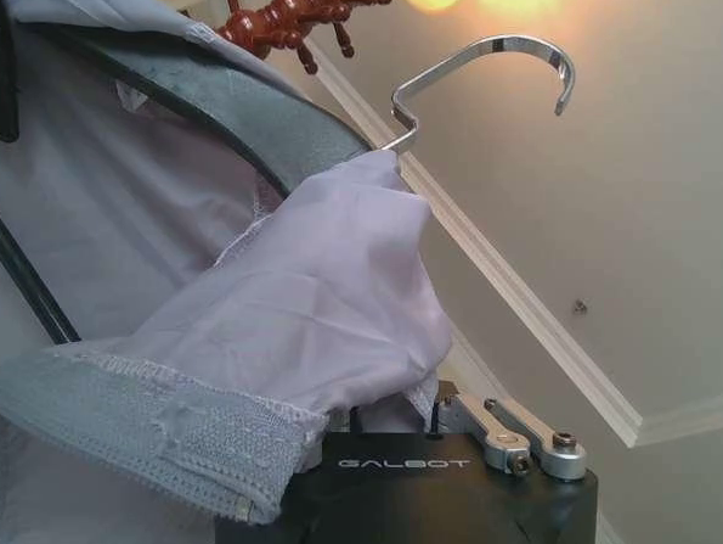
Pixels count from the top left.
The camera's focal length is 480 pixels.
When you look at this photo, can you tell me which of the two, pixel (620, 409) or pixel (473, 242), is positioned farther away from the camera that took it?
Answer:
That's pixel (473, 242).
Tell me the distance between pixel (473, 242) and pixel (620, 409). Report lengths in m. Roughly is fine.
Answer:
Somewhere around 1.2 m.
How far off is pixel (535, 331) from whoever took this picture in m? Roughly is fine.
Answer:
Somewhere near 2.7 m.
what is distance between pixel (484, 259) and pixel (529, 291)
Report lengths in m. Roughly is fine.
Answer:
Close to 0.3 m.
camera to pixel (498, 272) distance pls
Report lengths in m. Roughly is fine.
Answer:
Approximately 2.9 m.
What's the depth of pixel (484, 259) in this frame in m? Roughly is fine.
Answer:
The camera is 2.9 m from pixel (484, 259).
How far is pixel (535, 331) to pixel (498, 272) in m? Roughly is fine.
Answer:
Roughly 0.4 m.
Distance of pixel (529, 291) from camera < 6 m?
Answer:
yes
